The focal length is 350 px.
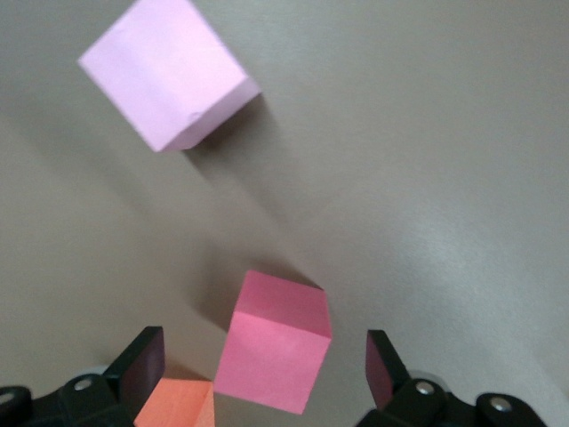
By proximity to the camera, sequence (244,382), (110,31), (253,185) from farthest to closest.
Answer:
(253,185), (244,382), (110,31)

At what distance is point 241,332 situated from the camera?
0.20 meters

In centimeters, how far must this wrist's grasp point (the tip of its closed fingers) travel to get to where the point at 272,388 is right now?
6.6

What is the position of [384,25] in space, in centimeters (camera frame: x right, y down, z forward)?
(6.1, -12.0, 21.3)

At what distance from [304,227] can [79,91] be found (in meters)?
0.18

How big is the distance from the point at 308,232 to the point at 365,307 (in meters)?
0.07

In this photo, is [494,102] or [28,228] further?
[28,228]

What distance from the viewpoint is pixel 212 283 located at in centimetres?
26.2

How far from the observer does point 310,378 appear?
21.0cm

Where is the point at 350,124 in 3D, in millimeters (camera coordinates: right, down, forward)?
(42, -62, 229)

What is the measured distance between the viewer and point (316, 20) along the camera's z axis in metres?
0.21

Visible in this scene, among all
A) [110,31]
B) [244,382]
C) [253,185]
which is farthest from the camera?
[253,185]

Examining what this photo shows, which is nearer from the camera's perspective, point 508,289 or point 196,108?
point 196,108

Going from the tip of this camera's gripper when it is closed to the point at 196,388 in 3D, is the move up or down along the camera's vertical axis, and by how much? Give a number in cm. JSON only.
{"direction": "down", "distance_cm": 7.7}

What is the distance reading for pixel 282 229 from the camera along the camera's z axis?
0.25 m

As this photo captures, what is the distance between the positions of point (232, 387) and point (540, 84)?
0.27 m

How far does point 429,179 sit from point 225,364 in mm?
180

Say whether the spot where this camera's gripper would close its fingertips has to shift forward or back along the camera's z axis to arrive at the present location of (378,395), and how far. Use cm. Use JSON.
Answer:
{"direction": "back", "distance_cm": 3.4}

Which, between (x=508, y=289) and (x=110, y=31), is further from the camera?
(x=508, y=289)

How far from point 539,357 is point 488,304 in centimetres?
6.2

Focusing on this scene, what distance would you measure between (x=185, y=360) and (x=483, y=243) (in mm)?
247

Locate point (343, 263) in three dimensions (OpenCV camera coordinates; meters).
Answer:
(0.041, 0.034, 0.253)

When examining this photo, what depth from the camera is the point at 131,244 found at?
10.13 inches

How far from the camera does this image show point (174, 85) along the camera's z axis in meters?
0.17

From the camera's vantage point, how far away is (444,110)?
0.22 m

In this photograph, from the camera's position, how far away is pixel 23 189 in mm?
250

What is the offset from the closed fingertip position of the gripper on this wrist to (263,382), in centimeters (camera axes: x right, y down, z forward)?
(-0.4, 4.0, 4.9)
